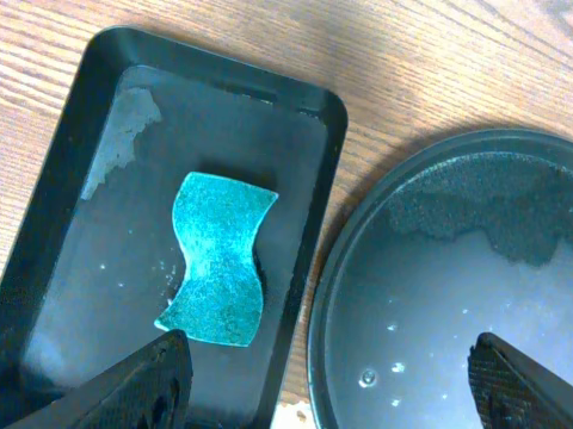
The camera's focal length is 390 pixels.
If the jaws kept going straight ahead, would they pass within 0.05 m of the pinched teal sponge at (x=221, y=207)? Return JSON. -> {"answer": false}
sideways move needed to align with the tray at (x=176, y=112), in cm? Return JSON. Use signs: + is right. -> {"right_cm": -12.3}
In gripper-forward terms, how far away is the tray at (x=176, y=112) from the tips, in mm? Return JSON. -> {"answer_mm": 240}
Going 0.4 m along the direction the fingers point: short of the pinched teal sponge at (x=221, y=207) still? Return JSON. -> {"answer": false}
